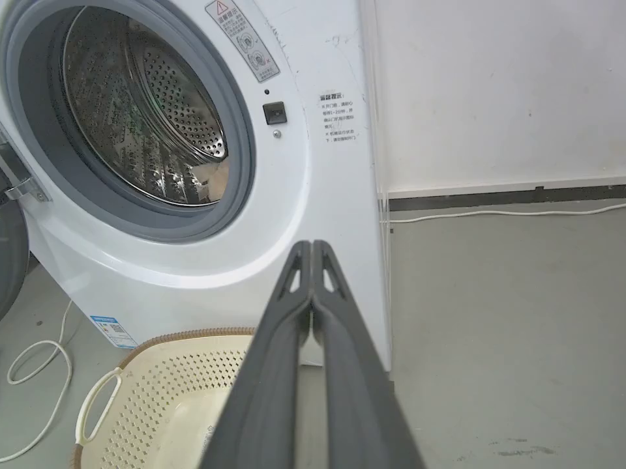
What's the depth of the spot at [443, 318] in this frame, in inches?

26.2

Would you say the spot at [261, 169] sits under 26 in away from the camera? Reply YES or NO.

YES.

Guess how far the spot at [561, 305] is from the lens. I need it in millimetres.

633

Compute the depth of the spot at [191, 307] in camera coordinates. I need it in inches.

21.6

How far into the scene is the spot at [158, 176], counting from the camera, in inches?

21.9

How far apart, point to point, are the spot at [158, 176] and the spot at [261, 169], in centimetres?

27.9

